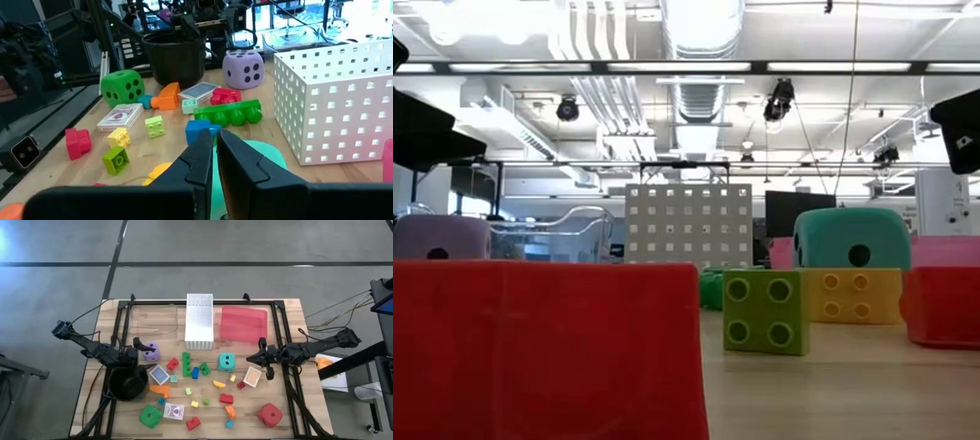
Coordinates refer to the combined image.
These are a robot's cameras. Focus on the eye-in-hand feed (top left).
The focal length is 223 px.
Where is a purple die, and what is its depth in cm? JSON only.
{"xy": [243, 69], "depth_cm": 53.2}
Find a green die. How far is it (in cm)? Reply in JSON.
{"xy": [122, 86], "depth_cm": 52.6}
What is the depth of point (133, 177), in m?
0.332
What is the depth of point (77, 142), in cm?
38.5
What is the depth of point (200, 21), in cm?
54.6
